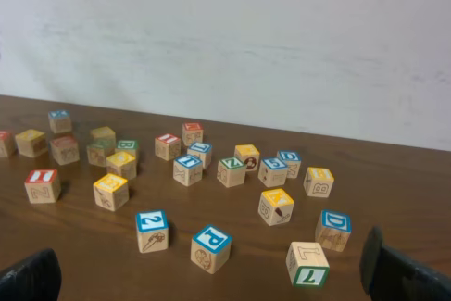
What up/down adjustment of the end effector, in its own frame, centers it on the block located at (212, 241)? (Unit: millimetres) 118mm down.
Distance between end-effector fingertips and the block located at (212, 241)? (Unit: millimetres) Around 202mm.
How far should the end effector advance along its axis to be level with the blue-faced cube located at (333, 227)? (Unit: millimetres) Around 197mm.
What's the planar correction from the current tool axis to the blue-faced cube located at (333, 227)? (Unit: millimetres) 135mm right, 125mm down.
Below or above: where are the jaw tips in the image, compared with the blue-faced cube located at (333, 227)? Below.
